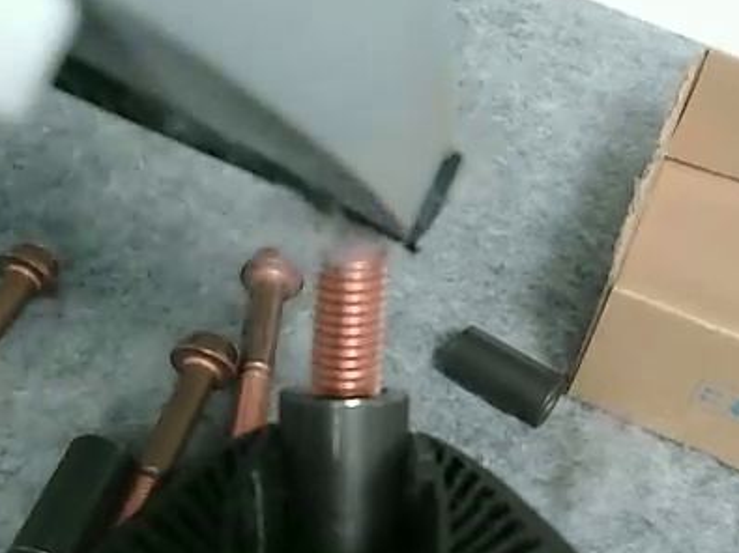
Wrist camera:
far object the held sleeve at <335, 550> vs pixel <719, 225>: Pixel <719, 225>
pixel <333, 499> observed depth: 11.4 centimeters
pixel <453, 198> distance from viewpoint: 32.7 centimeters
